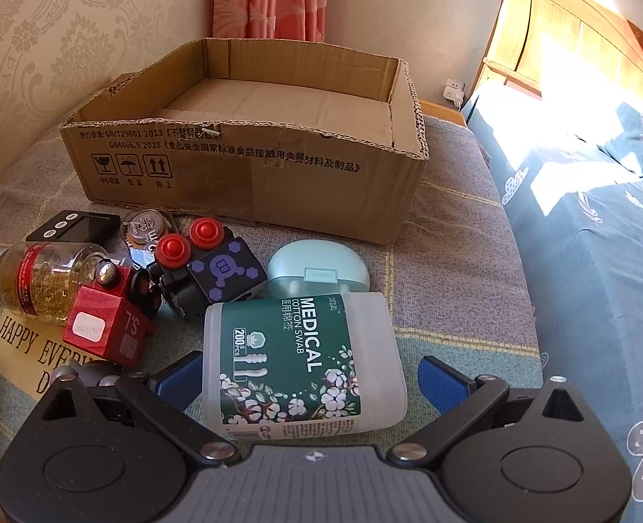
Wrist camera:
Prompt: What's the camera depth reading for the swab tub at (x=301, y=362) (centimeters)? Just the number.
Response: 11.3

Prompt: What's the camera depth reading for the box at (x=255, y=173) (centimeters)? Just the number.
Response: 18.6

Prompt: What's the camera depth reading for pixel (x=551, y=104) (centimeters)? Just the number.
Response: 92.0

Prompt: What's the camera depth reading for the case at (x=319, y=275) (centimeters)? Just the number.
Response: 17.8

Prompt: What's the camera depth reading for pixel (x=269, y=489) (centimeters)? Just the number.
Response: 4.4

Prompt: What's the camera depth reading for pixel (x=571, y=253) (centimeters)? Just the number.
Response: 50.4

